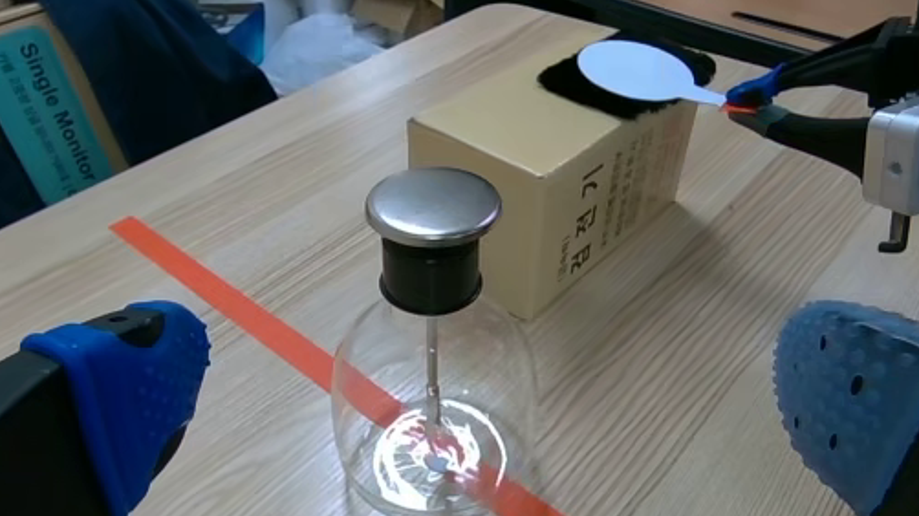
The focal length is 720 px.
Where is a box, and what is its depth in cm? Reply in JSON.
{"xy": [583, 174], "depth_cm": 39.3}
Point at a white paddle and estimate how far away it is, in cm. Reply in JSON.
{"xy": [636, 70], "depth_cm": 42.3}
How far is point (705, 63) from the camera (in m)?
0.436
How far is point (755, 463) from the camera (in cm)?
35.3
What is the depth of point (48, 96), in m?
0.575
